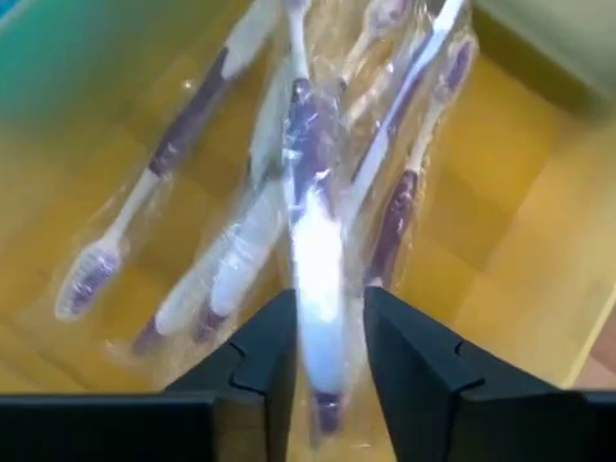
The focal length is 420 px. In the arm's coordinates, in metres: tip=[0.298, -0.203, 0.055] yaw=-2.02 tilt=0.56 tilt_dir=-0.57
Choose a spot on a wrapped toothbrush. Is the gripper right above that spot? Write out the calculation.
Wrapped toothbrush: at (315, 262)
Where the gripper would land: (332, 301)
Gap right in the image: about -0.004 m
Gap up in the image: about 0.011 m
Image right, in the arm's axes = (cos(yaw), sin(yaw)) = (cos(-2.02), sin(-2.02)) = (-0.434, -0.901)
Image up, in the arm's axes = (-sin(yaw), cos(yaw)) = (0.901, -0.434)
Move = gap right * image right + gap up * image up = -0.004 * (-0.434, -0.901) + 0.011 * (0.901, -0.434) = (0.012, -0.001) m
New position = tip + move = (0.298, -0.203) + (0.012, -0.001) = (0.310, -0.204) m
Distance to move = sqrt(0.012^2 + (-0.001)^2) = 0.012 m
Lined up (within 0.02 m)? 0.012 < 0.02, so yes
